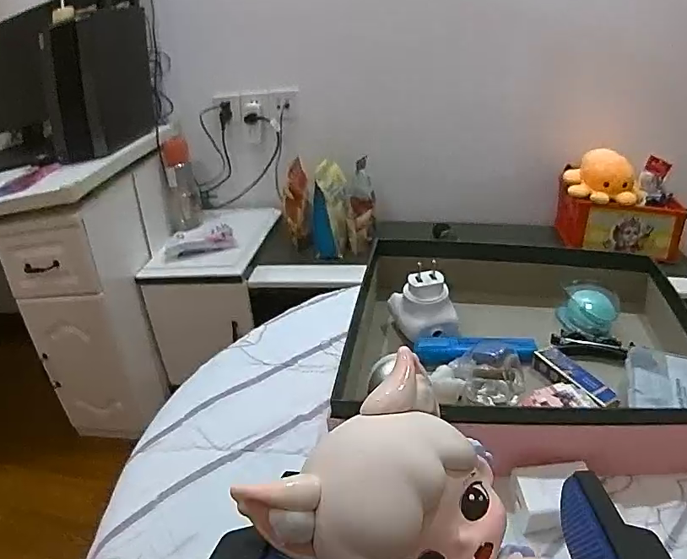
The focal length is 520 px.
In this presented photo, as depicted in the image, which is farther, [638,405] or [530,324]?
[530,324]

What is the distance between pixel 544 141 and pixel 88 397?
1.426m

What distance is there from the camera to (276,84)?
136.6 cm

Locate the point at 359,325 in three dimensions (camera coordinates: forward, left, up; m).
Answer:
(0.398, -0.012, -0.035)

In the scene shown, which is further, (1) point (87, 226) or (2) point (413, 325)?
(1) point (87, 226)

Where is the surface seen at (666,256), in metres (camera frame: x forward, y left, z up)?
(1.206, -0.856, 0.085)

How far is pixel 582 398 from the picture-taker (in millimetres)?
328

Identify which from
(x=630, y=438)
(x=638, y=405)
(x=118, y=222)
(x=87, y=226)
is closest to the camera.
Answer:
(x=630, y=438)

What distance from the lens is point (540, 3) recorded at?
3.802 ft

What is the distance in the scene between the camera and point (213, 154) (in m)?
1.468

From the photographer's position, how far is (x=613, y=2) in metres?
1.114

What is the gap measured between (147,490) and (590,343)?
0.365 metres

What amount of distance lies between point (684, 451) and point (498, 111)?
3.955ft

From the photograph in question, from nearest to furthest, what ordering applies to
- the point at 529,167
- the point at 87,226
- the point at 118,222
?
the point at 87,226 < the point at 118,222 < the point at 529,167

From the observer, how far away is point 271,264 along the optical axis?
1291 millimetres

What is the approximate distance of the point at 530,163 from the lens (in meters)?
1.372

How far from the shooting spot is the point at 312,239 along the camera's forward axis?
134.6cm

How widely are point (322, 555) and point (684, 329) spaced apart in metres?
0.407

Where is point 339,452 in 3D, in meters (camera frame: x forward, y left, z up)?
(0.086, 0.001, -0.029)

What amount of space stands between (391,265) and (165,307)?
0.928 metres

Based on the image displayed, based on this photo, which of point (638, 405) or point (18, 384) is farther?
point (18, 384)

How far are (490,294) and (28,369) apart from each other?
5.994 ft

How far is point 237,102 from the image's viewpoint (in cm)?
139.1
